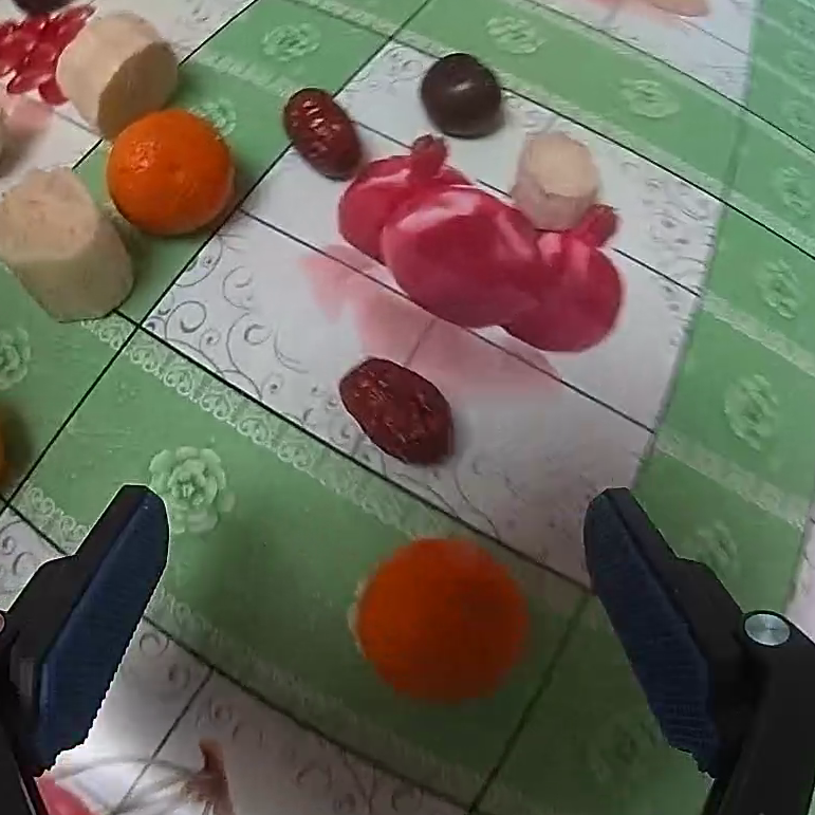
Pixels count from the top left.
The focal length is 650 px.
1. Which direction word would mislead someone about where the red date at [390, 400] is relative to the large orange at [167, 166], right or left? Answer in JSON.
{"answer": "left"}
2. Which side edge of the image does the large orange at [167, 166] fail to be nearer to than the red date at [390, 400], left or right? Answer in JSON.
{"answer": "right"}
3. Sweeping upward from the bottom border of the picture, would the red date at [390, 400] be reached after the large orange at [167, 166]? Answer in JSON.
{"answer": "no"}
